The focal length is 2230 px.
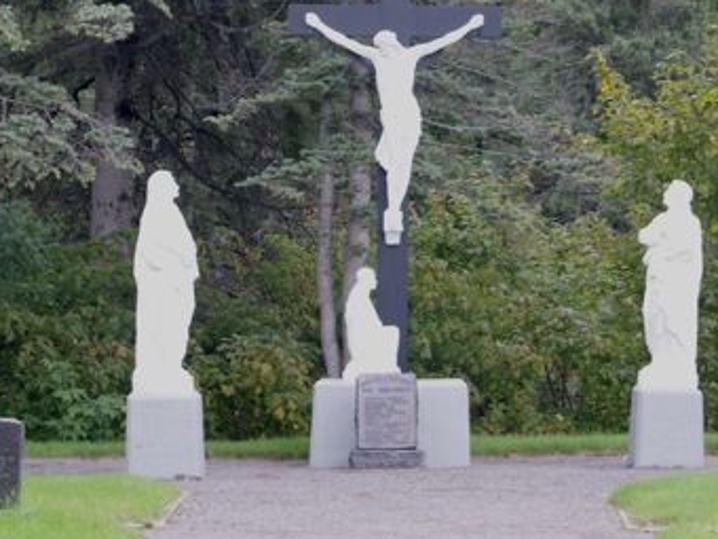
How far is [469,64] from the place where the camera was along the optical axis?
91.1 feet

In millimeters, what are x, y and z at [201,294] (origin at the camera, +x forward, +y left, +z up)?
(28881, 2031, -326)

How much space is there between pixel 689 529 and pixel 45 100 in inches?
414

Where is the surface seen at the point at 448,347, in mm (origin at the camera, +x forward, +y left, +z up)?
(28782, -1158, -1007)

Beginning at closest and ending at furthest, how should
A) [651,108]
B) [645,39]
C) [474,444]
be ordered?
[474,444] < [651,108] < [645,39]

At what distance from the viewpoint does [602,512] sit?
17.5 metres

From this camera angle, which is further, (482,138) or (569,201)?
(569,201)

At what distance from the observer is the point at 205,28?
28.7m

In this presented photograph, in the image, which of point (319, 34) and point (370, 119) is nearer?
point (319, 34)

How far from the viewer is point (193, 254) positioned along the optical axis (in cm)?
2146

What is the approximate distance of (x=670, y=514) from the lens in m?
16.7

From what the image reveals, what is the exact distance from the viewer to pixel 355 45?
2243 cm

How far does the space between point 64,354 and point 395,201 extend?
22.9ft

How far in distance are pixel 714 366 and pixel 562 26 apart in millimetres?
8989

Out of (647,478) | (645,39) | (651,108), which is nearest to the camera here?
(647,478)

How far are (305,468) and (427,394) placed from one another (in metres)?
1.56

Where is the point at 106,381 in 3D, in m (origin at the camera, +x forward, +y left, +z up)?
(27.19, 3.06, -1.36)

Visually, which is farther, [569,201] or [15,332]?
[569,201]

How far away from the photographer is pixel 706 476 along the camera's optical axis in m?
19.3

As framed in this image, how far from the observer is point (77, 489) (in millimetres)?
18135

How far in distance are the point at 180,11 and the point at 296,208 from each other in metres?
3.32

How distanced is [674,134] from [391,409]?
934 centimetres

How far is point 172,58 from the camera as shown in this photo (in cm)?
2897
